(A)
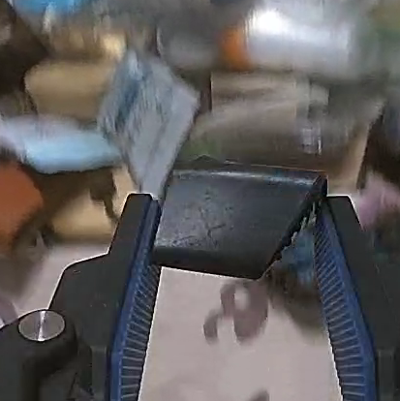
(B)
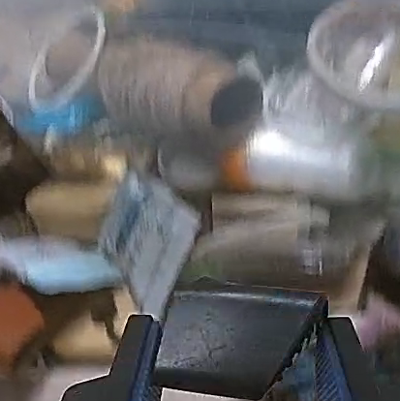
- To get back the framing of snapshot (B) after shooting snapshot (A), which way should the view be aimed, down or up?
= up
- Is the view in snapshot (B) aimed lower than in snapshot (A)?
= no
